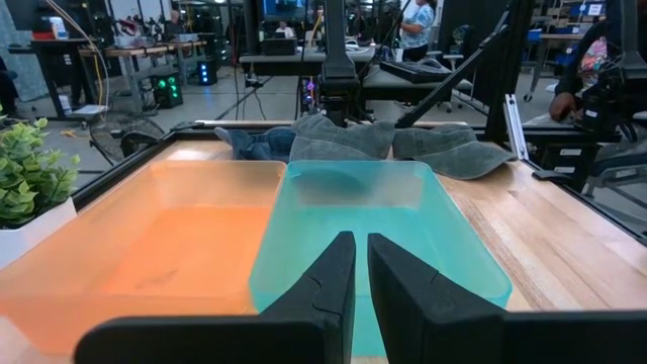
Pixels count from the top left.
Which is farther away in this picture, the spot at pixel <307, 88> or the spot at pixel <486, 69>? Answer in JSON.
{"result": "spot at pixel <307, 88>"}
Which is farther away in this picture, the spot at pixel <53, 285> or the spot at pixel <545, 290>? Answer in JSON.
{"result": "spot at pixel <545, 290>"}
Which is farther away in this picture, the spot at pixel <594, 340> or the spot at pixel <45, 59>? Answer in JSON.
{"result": "spot at pixel <45, 59>"}
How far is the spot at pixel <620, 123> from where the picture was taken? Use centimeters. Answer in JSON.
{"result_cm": 74.4}
